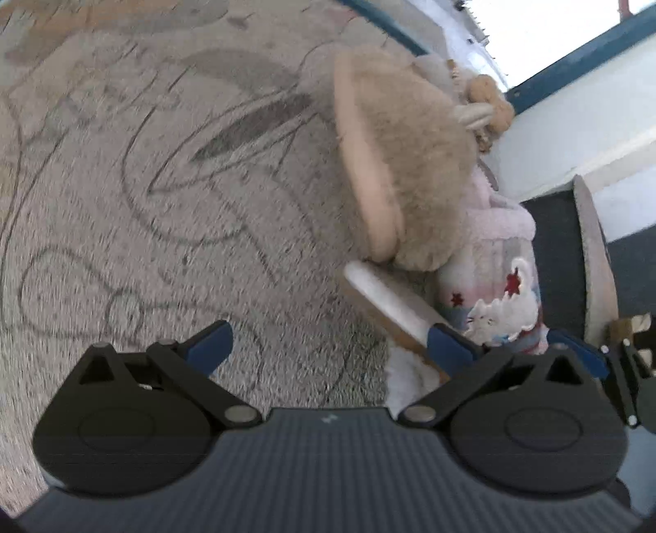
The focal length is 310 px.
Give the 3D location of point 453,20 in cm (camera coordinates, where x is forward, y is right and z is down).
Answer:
(108.1, 61.4, -116.0)

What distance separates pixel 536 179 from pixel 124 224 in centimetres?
55.8

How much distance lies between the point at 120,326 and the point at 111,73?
22.4 cm

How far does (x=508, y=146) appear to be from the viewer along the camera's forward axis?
500 millimetres

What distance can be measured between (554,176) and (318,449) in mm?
525

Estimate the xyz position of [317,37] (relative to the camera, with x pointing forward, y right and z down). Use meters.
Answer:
(0.346, -0.016, -0.303)

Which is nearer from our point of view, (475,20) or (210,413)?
(210,413)

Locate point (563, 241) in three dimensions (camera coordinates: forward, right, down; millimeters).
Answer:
(348, 339, -20)

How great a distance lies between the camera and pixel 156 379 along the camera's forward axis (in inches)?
3.20

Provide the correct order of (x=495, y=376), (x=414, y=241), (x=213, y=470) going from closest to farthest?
(x=213, y=470) → (x=495, y=376) → (x=414, y=241)

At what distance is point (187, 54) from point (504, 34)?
1.648 metres

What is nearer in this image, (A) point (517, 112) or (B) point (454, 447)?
(B) point (454, 447)

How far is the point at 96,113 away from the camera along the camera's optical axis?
6.93 inches

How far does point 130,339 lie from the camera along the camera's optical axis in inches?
6.31

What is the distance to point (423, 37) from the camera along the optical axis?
0.692 m

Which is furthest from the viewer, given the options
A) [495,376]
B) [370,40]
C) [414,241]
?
[370,40]

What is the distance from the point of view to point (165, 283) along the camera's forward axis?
0.596ft

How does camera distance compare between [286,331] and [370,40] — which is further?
[370,40]

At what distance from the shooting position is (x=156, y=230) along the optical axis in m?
0.186

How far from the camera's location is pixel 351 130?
17.4 centimetres

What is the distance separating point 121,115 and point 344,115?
0.181 m

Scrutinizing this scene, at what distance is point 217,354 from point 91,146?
0.635 feet

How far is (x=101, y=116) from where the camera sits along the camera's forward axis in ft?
0.586
